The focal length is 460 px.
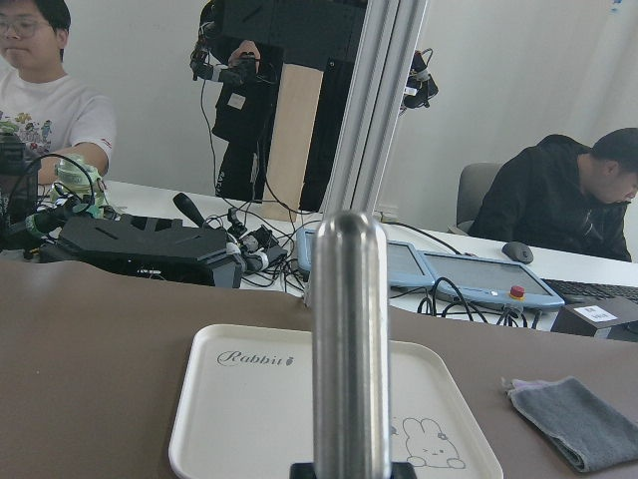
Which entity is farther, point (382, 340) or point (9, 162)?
point (9, 162)

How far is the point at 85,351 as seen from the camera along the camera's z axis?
1.604 feet

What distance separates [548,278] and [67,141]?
139.4 centimetres

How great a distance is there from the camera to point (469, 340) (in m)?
0.661

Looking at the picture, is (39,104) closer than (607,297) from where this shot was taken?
No

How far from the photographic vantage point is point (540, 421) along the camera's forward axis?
51.7 cm

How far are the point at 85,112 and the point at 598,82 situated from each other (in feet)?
7.271

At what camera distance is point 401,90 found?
548mm

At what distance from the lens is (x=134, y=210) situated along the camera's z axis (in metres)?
1.124

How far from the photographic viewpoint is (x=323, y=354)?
4.20 inches

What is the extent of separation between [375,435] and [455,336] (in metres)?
0.599

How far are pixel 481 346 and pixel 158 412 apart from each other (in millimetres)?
439

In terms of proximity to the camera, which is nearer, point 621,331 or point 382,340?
point 382,340

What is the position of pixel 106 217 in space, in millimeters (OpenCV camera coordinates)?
(-433, -51, 941)

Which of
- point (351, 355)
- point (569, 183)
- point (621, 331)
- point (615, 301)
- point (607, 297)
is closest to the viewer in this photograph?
point (351, 355)

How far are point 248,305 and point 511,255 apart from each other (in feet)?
3.084

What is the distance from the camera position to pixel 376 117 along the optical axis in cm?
55.8

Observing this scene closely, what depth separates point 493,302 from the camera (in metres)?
0.975

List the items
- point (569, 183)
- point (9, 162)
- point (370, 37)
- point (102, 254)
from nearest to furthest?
point (370, 37) → point (102, 254) → point (9, 162) → point (569, 183)

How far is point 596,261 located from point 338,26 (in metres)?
1.063

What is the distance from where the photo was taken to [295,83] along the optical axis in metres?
1.113

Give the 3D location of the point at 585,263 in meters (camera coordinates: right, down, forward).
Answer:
(0.812, 0.066, 1.413)

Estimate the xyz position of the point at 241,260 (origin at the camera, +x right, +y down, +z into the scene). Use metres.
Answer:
(-0.140, 0.033, 0.832)
